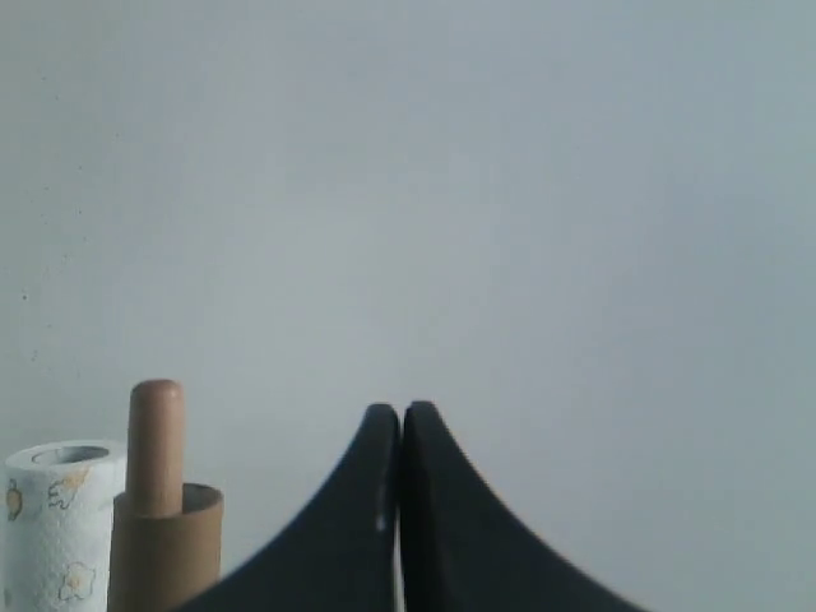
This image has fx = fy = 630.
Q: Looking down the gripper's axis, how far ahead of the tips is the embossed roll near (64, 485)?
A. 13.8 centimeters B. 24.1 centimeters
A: B
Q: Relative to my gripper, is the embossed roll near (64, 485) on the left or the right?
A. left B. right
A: A
